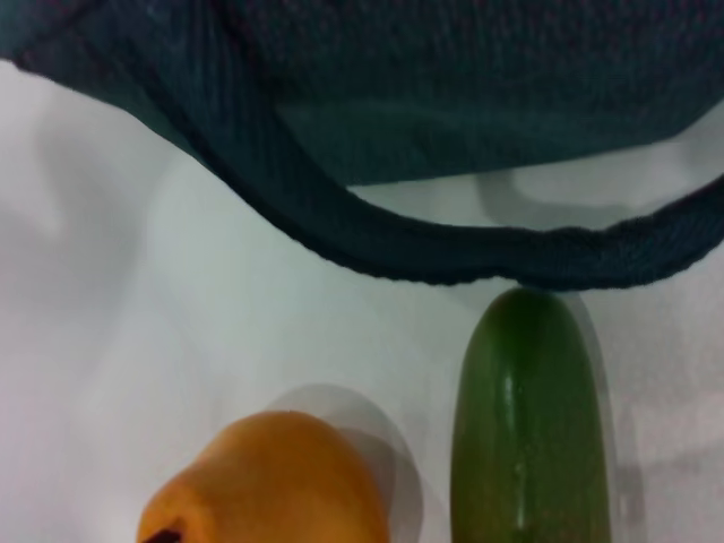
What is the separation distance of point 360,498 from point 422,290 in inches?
3.43

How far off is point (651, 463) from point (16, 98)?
325 mm

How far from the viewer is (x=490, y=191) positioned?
0.263 meters

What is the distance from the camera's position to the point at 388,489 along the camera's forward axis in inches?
10.36

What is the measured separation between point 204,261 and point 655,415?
189 millimetres

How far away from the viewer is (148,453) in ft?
0.957

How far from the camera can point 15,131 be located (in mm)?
336

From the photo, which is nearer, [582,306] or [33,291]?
[582,306]

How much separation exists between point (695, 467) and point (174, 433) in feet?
0.655

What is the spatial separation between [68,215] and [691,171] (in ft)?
0.870

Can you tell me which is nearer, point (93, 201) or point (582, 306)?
point (582, 306)

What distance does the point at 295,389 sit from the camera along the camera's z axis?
0.280 metres

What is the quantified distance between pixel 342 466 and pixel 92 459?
0.135 m

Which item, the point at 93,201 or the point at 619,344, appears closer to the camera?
the point at 619,344

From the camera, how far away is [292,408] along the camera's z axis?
0.278 meters

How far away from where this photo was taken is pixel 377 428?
10.56 inches

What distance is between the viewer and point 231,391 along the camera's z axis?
0.940ft

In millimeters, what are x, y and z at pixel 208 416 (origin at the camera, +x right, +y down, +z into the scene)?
(-67, 60, 287)

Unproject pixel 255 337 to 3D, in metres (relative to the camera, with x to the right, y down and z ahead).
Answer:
(-0.048, 0.027, 0.288)

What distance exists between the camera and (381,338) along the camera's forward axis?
0.274 m

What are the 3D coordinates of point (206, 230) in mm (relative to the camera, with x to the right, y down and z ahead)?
(-72, -19, 302)
